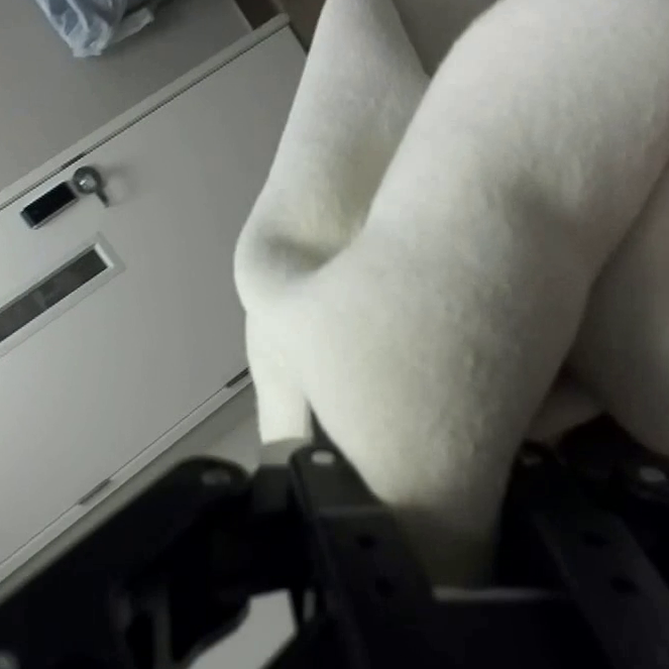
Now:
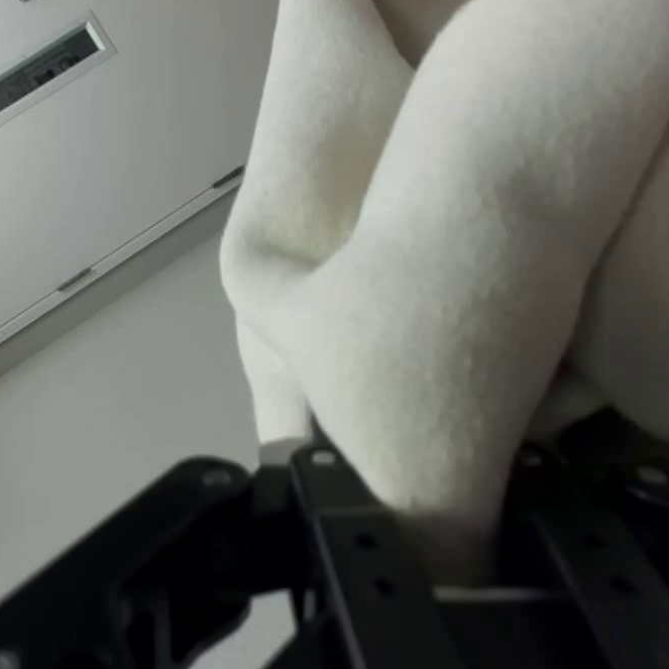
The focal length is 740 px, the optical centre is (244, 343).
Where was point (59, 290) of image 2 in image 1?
[78, 504]
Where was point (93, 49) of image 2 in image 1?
[102, 268]
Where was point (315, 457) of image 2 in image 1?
on the gripper
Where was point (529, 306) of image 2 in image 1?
moved
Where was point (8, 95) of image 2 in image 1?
[22, 316]
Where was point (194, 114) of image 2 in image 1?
[201, 318]
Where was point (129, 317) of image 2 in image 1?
hidden
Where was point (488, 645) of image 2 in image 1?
on the gripper
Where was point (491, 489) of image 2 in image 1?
on the gripper
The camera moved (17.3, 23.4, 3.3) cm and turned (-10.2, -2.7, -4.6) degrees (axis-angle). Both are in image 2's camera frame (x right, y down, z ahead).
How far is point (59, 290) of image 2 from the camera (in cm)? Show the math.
In image 1: (78, 504)
Lens distortion: small
Corrected for the turn = (78, 504) rotated by (10.2, 2.7, 4.6) degrees = (111, 357)
Shift in y = 357 - 290 = 67 px
Pixels from centre = 357 - 343 = 14 px
Depth = (focal length * move down - pixels from centre * move ahead) / shift = (740 * 23.4 - 14 * 3.3) / 67 = (17316 - 46.2) / 67 = 17269.8 / 67 = 257.8 cm
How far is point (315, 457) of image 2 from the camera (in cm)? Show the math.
In image 1: it moves with the camera, so can't triangulate
Depth by eye: about 12.7 cm
